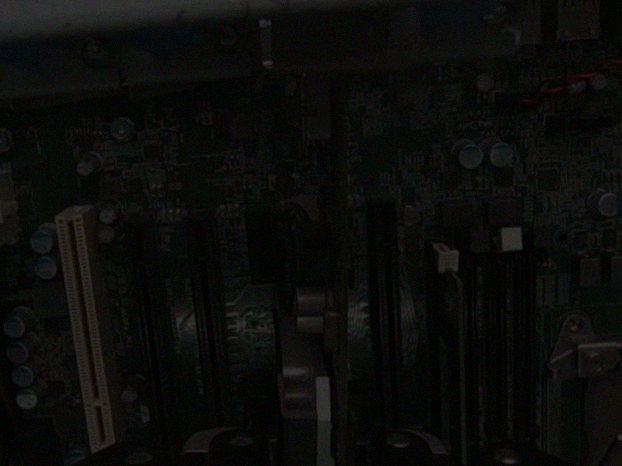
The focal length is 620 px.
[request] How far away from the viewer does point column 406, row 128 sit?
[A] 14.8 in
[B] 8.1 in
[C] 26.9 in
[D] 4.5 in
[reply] [B]
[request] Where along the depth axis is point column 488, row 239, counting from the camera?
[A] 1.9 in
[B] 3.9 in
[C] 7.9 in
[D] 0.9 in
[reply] [C]
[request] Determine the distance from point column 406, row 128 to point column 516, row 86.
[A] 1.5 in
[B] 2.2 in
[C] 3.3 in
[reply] [A]
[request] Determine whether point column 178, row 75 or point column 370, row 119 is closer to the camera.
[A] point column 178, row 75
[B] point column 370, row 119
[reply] [A]
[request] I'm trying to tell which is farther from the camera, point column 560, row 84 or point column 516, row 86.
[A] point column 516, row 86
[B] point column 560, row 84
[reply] [A]
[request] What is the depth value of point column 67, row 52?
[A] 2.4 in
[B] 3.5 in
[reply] [B]
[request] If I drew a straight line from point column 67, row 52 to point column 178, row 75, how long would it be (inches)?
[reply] 0.7 in
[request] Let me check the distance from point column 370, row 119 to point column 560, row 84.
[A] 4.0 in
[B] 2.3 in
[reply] [B]
